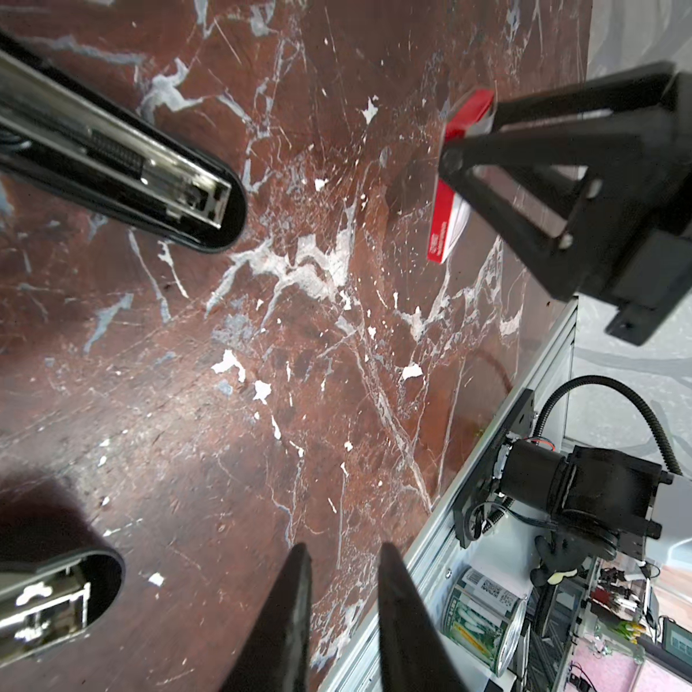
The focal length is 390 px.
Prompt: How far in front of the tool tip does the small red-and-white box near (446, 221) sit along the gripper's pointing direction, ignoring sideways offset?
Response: 13.8 cm.

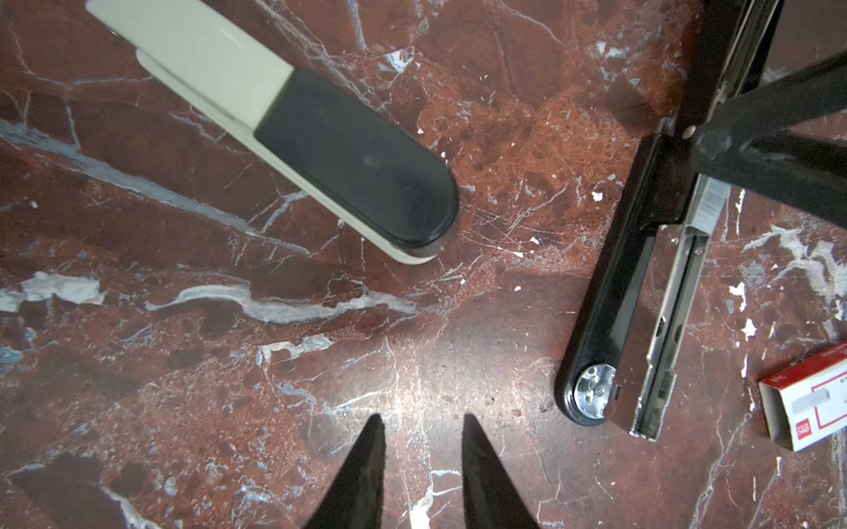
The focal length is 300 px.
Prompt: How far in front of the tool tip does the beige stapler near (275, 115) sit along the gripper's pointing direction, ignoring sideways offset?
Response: 3.7 cm.

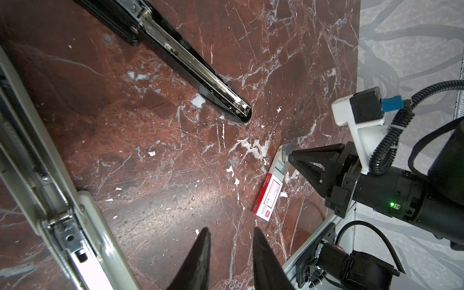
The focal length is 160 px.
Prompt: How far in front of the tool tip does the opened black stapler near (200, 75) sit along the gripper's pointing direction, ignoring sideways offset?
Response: 12.0 cm.

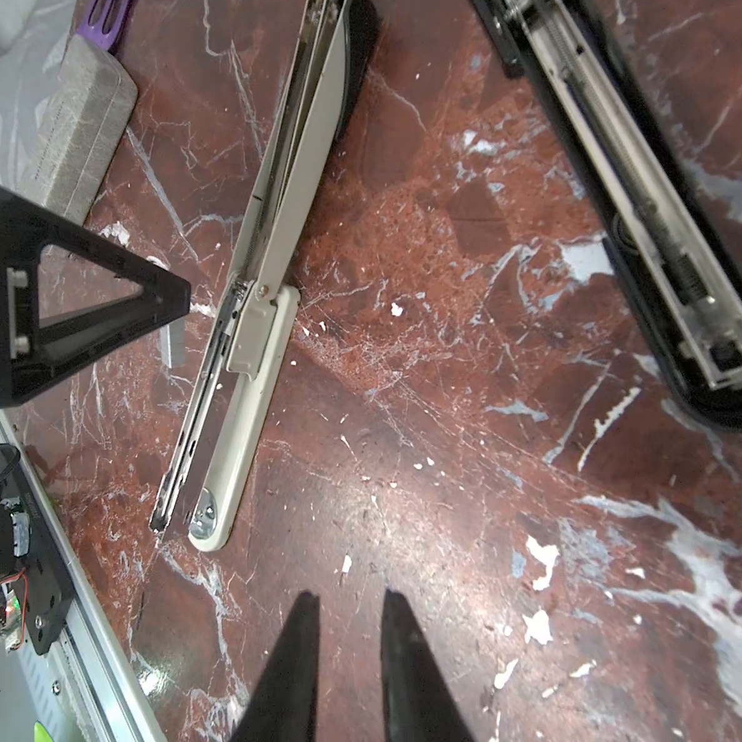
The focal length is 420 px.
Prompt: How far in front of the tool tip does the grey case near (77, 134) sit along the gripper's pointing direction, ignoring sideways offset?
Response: 31.5 cm.

